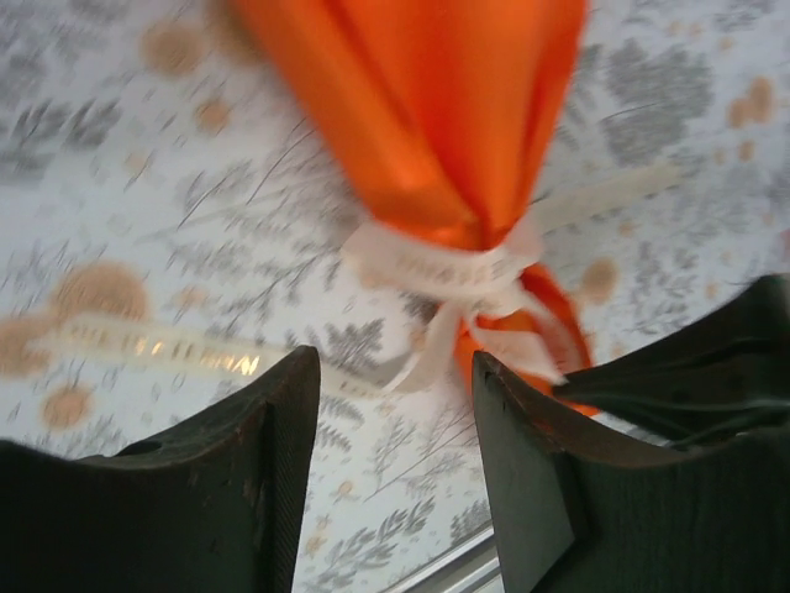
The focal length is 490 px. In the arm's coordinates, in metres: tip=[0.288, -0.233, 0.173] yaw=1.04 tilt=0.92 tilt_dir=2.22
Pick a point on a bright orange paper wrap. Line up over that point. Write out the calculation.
Bright orange paper wrap: at (432, 111)
Where the gripper would land: (279, 318)
Gap right in the picture ≈ 0.075 m
Gap up in the picture ≈ 0.118 m
Picture right, in the arm's axes = (cos(yaw), sin(yaw)) = (cos(1.04), sin(1.04)) = (0.506, 0.862)
Picture up, in the arm's axes = (-sin(yaw), cos(yaw)) = (-0.862, 0.506)
Move = gap right × picture right + gap up × picture up = 0.075 × (0.506, 0.862) + 0.118 × (-0.862, 0.506) = (-0.064, 0.124) m
Target = tip + move = (0.288, -0.233) + (-0.064, 0.124) = (0.224, -0.109) m
Length of the move = √((-0.064)² + 0.124²) = 0.140 m
Already lined up (within 0.02 m)? 0.140 ≥ 0.02, so no
